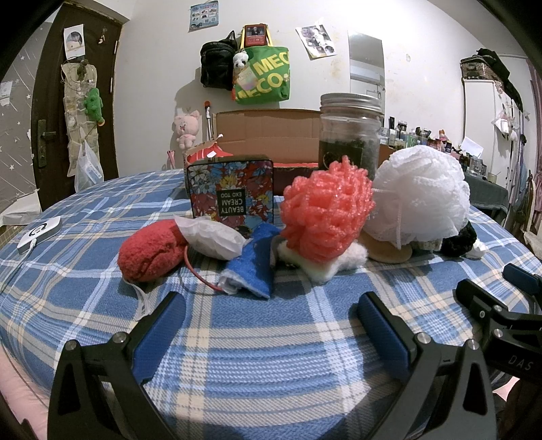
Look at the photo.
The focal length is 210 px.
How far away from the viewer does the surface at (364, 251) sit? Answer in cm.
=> 13.2 cm
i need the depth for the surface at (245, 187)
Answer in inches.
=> 6.2 in
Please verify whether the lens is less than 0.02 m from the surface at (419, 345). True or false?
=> false
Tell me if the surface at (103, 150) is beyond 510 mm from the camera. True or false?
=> true
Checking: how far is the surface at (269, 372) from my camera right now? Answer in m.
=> 0.075 m
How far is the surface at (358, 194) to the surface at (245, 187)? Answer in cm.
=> 8.8 cm
